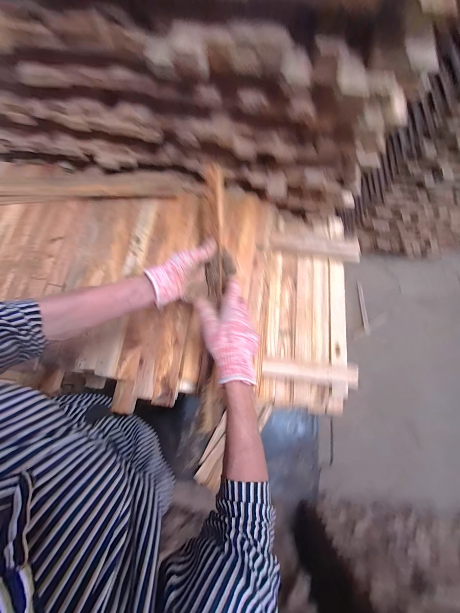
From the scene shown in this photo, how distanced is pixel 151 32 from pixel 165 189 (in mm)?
248

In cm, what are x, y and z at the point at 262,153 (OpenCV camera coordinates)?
(6.9, -32.8, 48.9)

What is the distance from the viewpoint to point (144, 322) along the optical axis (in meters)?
0.49

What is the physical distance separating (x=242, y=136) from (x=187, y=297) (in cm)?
35.2

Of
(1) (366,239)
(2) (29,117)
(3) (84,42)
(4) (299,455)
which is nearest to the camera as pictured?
(3) (84,42)

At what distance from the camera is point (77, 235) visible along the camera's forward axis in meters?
0.55

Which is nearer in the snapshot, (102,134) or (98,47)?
(98,47)

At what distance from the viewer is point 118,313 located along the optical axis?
360 millimetres

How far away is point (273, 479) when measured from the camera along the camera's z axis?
3.724ft

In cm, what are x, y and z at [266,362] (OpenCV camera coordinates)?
(8.2, 12.7, 51.4)

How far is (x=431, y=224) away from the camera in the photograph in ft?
5.99

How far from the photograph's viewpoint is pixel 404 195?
1.58m

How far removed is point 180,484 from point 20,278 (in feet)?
3.57

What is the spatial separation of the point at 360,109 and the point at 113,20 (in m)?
0.42

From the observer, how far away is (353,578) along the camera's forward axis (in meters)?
1.04

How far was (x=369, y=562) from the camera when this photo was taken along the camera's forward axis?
1.11 metres

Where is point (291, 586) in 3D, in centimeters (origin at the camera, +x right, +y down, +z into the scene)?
(26.9, 122.3, 99.5)

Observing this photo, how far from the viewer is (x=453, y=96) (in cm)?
103.3

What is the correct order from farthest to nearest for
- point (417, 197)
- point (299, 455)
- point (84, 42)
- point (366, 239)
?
point (366, 239), point (417, 197), point (299, 455), point (84, 42)

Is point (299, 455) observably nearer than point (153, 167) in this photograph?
No

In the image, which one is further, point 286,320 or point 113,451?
point 286,320

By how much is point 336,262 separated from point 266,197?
0.26 meters

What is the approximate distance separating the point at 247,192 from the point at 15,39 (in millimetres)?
472
